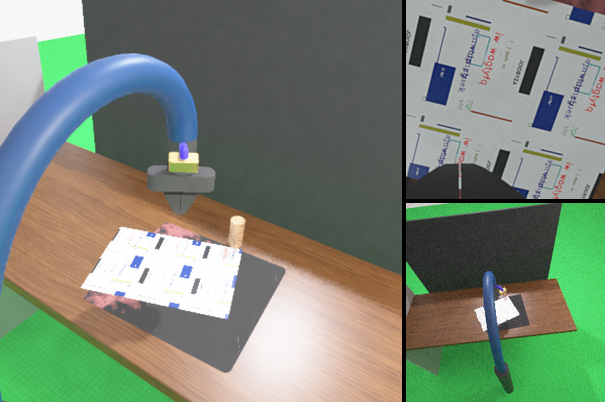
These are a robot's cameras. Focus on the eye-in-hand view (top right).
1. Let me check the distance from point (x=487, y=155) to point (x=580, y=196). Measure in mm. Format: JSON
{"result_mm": 115}
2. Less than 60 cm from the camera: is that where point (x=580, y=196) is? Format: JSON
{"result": true}
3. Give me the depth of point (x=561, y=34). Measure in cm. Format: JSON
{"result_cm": 29.6}
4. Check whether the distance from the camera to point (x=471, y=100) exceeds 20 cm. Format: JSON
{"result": true}
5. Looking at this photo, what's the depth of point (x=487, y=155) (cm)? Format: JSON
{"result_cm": 32.3}
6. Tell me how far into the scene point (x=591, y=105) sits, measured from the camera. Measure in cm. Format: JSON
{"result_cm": 32.2}
